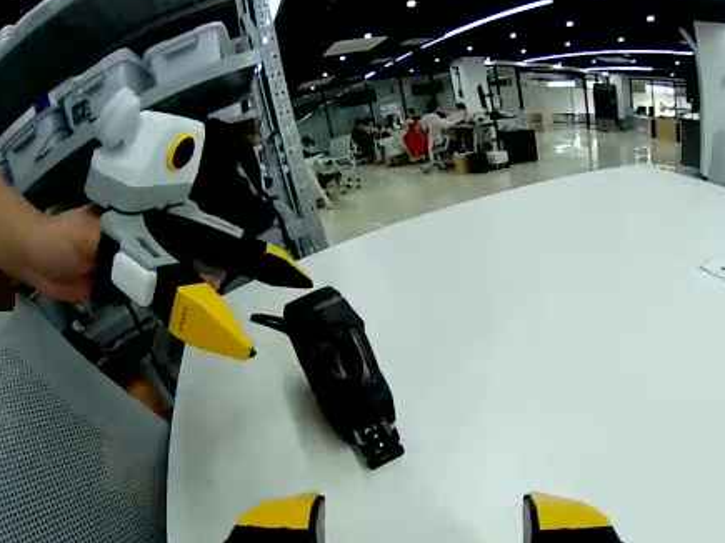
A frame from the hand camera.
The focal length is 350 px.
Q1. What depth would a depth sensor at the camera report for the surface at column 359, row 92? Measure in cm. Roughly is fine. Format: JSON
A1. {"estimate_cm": 589}

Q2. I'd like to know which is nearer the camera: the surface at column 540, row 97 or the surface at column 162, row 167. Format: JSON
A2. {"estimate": "surface at column 162, row 167"}

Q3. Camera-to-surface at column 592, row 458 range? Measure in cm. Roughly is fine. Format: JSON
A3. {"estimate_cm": 14}

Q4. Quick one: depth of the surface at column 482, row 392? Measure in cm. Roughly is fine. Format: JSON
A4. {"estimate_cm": 22}

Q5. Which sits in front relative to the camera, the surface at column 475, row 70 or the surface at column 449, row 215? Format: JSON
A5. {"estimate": "surface at column 449, row 215"}

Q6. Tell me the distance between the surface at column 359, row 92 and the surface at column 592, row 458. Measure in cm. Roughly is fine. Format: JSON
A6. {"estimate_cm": 668}

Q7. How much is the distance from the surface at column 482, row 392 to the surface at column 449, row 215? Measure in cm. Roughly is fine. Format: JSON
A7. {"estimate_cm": 42}

